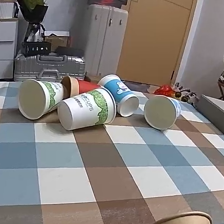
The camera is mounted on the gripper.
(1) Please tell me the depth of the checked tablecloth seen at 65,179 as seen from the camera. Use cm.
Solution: 25.8 cm
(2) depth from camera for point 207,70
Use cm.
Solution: 217.8 cm
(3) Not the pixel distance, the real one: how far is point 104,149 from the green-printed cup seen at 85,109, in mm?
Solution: 71 mm
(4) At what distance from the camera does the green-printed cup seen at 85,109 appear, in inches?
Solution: 13.9 in
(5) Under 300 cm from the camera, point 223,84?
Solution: Yes
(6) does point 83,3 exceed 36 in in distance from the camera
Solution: Yes
